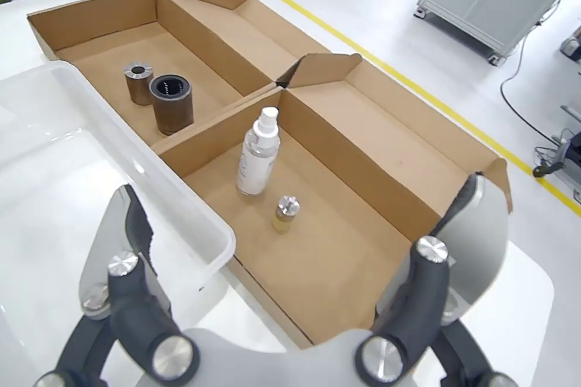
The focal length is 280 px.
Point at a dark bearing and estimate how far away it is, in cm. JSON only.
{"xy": [171, 103], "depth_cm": 34.7}
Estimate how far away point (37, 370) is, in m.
0.225
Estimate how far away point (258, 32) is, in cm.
60.2
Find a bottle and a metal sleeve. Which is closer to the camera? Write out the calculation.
Bottle: at (258, 156), depth ≈ 30.9 cm
Metal sleeve: at (138, 83), depth ≈ 38.0 cm
Compare the depths: 30.9 < 38.0
Closer to the camera: bottle
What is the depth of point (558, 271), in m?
1.174
